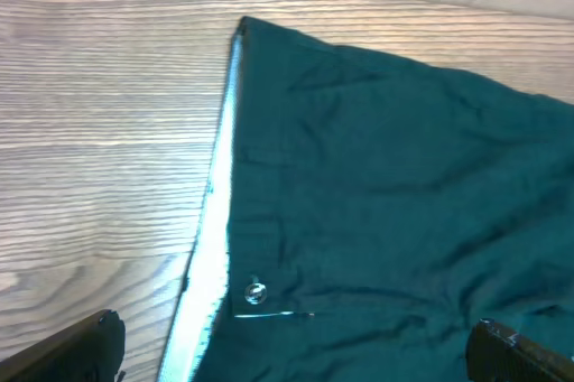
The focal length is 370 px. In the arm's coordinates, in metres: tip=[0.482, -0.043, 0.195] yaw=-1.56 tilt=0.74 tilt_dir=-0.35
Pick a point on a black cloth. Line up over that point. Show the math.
Black cloth: pixel (433, 216)
Spot straight below the gripper: (216, 301)
Gap right in the image: about 0.195 m
Gap up in the image: about 0.077 m
Image right, in the arm's axes = (cos(yaw), sin(yaw)) = (cos(-1.56), sin(-1.56)) = (0.011, -1.000)
Image up, in the arm's axes = (-sin(yaw), cos(yaw)) = (1.000, 0.011)
Move = gap right * image right + gap up * image up = 0.195 * (0.011, -1.000) + 0.077 * (1.000, 0.011) = (0.079, -0.194) m
Target = tip + move = (0.482, -0.043) + (0.079, -0.194) = (0.561, -0.237) m
Length of the move = sqrt(0.079^2 + (-0.194)^2) = 0.209 m
Already lined up (within 0.02 m)? 0.209 >= 0.02, so no
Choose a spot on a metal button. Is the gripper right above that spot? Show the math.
Metal button: pixel (256, 291)
Spot straight below the gripper: (216, 301)
Gap right in the image: about 0.028 m
Gap up in the image: about 0.007 m
Image right, in the arm's axes = (cos(yaw), sin(yaw)) = (cos(-1.56), sin(-1.56)) = (0.011, -1.000)
Image up, in the arm's axes = (-sin(yaw), cos(yaw)) = (1.000, 0.011)
Move = gap right * image right + gap up * image up = 0.028 * (0.011, -1.000) + 0.007 * (1.000, 0.011) = (0.007, -0.028) m
Target = tip + move = (0.482, -0.043) + (0.007, -0.028) = (0.489, -0.071) m
Length of the move = sqrt(0.007^2 + (-0.028)^2) = 0.029 m
Lined up (within 0.02 m)? 0.029 >= 0.02, so no
